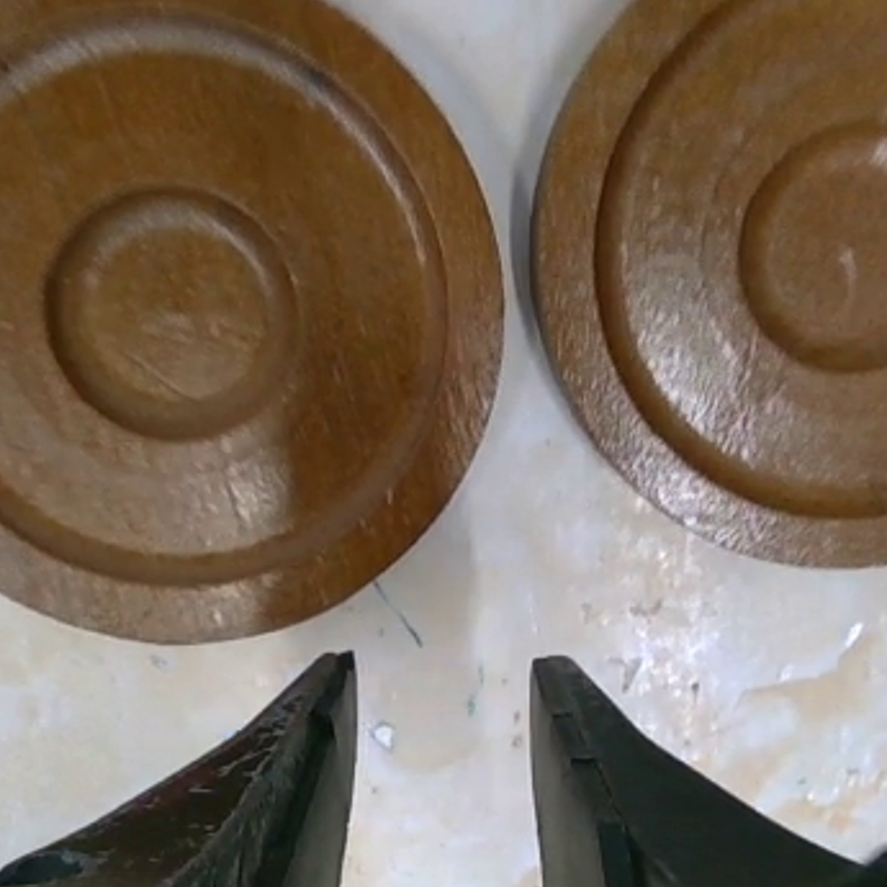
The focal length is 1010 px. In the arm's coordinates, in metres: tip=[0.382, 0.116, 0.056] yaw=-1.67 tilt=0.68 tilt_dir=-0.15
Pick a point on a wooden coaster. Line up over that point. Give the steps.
Wooden coaster: at (865, 196)
Going straight down, the gripper lands at: (436, 602)
Gap right in the picture ≈ 0.070 m
Gap up in the picture ≈ 0.071 m
Picture right, in the arm's axes = (cos(yaw), sin(yaw)) = (cos(-1.67), sin(-1.67)) = (-0.099, -0.995)
Picture up, in the arm's axes = (-sin(yaw), cos(yaw)) = (0.995, -0.099)
Move = gap right × picture right + gap up × picture up = 0.070 × (-0.099, -0.995) + 0.071 × (0.995, -0.099) = (0.064, -0.077) m
New position = tip + move = (0.382, 0.116) + (0.064, -0.077) = (0.446, 0.039) m
Distance to move = √(0.064² + (-0.077)²) = 0.100 m
Lined up to begin with (within 0.02 m)? 0.100 ≥ 0.02, so no
